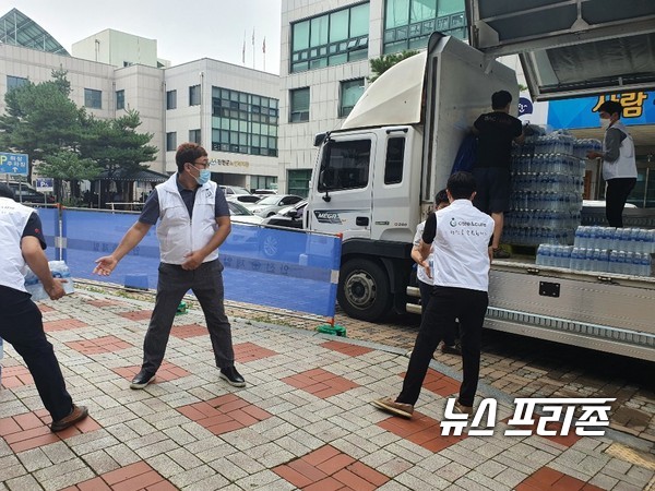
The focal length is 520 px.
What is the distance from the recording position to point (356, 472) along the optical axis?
3113 millimetres

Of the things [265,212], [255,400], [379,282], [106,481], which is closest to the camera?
[106,481]

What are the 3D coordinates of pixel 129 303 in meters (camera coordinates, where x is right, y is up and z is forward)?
(-2.73, -0.80, 7.20)

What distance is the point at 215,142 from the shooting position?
140 feet

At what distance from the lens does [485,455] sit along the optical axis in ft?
11.2

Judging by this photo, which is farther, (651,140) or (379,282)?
(651,140)

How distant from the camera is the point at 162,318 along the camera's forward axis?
13.6ft

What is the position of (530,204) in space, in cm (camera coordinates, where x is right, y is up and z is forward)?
(242, 49, 624)

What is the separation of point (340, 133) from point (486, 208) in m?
2.39

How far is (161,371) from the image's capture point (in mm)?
4602

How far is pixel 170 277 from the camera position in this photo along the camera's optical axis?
4.13 metres

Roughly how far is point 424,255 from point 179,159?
2078 mm

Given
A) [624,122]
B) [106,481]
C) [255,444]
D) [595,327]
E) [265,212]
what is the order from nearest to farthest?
[106,481] → [255,444] → [595,327] → [624,122] → [265,212]

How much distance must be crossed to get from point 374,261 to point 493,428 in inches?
138

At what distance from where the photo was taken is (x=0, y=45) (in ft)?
145

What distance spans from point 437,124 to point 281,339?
311 cm

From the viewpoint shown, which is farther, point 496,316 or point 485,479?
point 496,316

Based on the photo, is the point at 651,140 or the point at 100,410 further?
the point at 651,140

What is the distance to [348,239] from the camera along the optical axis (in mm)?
7227

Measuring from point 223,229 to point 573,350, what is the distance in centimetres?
462

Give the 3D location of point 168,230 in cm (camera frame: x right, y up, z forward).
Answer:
(-124, 12, 410)

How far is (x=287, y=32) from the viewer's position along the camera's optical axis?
2791cm

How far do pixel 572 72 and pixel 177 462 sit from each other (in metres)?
7.27
